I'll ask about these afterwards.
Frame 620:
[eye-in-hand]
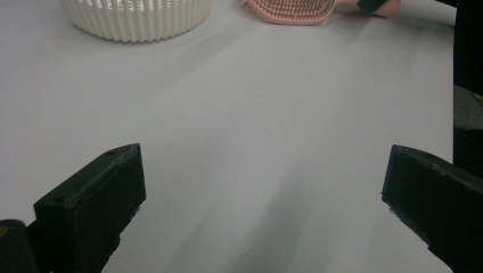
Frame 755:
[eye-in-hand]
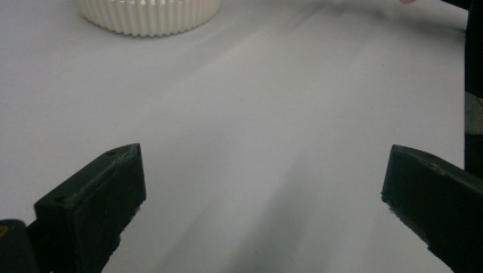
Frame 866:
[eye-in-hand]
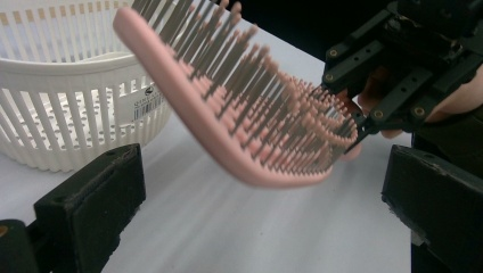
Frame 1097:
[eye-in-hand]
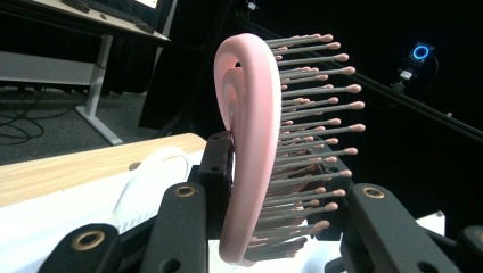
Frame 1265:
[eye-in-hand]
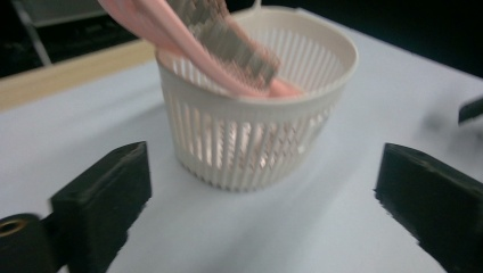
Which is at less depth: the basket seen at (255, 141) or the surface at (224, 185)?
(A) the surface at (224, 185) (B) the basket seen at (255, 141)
B
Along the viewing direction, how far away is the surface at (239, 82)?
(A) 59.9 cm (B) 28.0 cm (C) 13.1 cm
C
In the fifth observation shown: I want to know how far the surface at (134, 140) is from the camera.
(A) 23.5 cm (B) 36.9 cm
A
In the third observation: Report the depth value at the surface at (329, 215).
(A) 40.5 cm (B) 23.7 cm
B
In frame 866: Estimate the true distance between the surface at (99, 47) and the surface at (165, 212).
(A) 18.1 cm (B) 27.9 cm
A
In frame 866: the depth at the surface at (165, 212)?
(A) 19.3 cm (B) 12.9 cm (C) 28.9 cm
A
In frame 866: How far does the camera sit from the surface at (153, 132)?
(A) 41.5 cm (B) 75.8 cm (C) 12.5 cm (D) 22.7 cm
D
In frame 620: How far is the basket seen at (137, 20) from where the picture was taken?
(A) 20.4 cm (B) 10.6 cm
A
